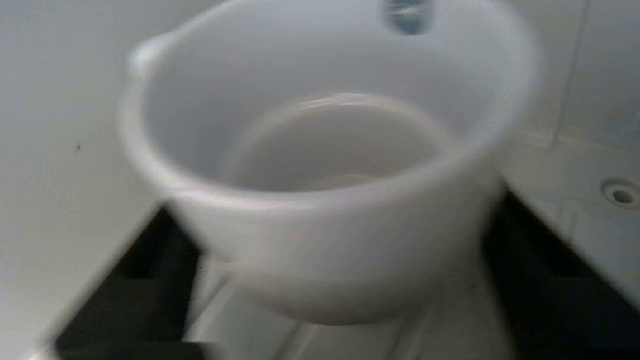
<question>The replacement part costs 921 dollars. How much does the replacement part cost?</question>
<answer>It costs 921 dollars.</answer>
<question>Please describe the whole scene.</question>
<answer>A round, open white container fills the middle of the view, with a small grey-blue mark on the inside near its rim. Dark gripper fingers are at its lower left and lower right. Behind it are pale surfaces, with some grooves below and a small round hole or fitting at the right.</answer>
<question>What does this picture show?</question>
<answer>It shows a blurry close-up of a round white container, with dark gripper fingers on either side of it.</answer>
<question>How far does the camera sit from point (477, 298)?</question>
<answer>roughly 114 millimetres</answer>
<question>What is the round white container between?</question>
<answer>It is between the two dark fingers of the gripper.</answer>
